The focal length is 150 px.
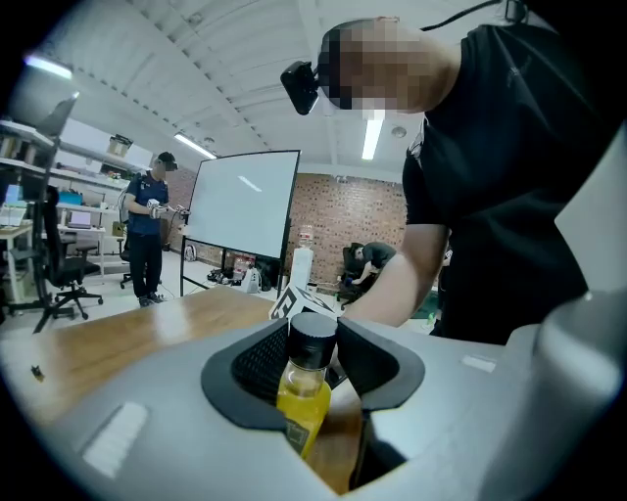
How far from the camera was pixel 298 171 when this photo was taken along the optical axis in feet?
10.092

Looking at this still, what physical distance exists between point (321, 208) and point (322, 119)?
63.94 inches

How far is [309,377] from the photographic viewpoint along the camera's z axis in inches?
3.73

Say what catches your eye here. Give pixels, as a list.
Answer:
- bottle (306,396)

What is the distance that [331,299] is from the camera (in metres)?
2.665

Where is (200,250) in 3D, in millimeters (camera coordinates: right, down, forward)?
(-3022, 41, 3400)

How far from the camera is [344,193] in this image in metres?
2.913

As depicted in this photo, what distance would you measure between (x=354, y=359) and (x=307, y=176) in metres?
3.389

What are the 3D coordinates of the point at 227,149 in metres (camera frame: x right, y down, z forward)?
(-2.021, -2.352, 2.822)

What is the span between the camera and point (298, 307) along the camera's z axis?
15.4cm

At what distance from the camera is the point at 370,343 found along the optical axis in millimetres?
77

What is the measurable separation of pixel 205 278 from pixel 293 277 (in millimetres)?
1666

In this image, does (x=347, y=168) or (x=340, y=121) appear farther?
(x=347, y=168)

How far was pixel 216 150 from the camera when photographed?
9.260 ft

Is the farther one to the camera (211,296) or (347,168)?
(347,168)

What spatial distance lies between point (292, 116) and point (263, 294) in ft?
9.680

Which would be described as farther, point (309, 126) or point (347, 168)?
point (347, 168)

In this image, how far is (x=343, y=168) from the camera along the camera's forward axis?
2.934 m
